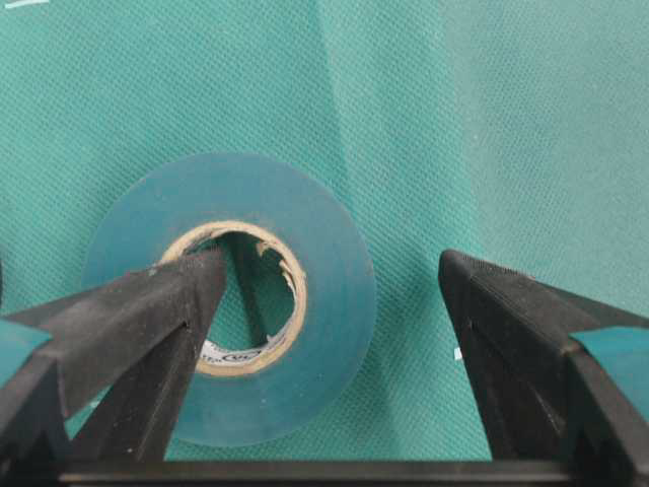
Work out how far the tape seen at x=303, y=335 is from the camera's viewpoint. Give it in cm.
Approx. 14.2 centimeters.
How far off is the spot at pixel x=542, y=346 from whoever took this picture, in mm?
Approx. 94 millimeters.
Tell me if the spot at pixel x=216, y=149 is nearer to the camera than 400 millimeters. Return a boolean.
True
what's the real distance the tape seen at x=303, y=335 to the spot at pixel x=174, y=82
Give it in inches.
Approx. 2.9 inches.
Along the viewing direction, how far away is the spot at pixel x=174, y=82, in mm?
Approx. 165 millimeters.
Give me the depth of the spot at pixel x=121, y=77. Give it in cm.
Approx. 16.4 centimeters.
